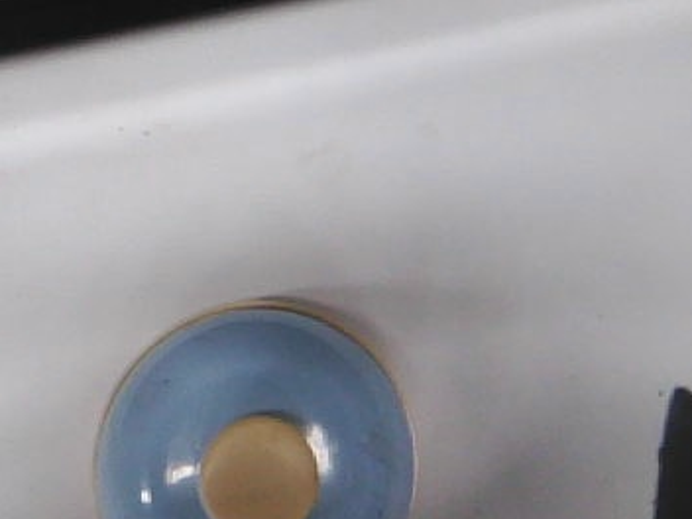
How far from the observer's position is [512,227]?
0.697 feet

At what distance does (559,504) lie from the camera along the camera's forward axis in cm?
20.4

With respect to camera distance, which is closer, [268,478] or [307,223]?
[268,478]

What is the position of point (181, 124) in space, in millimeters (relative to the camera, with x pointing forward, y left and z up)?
(211, 36, 30)

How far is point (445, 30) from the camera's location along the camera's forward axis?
219 millimetres

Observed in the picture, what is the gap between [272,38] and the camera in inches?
8.51

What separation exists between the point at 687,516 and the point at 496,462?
0.111 metres

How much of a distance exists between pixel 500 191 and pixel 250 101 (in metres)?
0.059

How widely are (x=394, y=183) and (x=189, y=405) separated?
7.3 centimetres

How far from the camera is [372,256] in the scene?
0.209m

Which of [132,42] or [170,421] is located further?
[132,42]

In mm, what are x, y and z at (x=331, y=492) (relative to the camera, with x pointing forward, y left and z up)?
(165, 3, -40)

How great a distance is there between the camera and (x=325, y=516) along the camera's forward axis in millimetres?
165

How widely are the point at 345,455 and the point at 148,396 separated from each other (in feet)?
0.119

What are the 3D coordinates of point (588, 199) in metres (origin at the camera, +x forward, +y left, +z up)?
(0.215, -0.053, 0.013)

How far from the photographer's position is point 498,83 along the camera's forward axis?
0.218 metres

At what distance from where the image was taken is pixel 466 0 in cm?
22.1

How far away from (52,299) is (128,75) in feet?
0.171

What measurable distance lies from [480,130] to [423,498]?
8.1 cm

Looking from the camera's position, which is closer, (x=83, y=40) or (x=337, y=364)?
(x=337, y=364)

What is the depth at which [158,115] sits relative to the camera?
0.692 feet
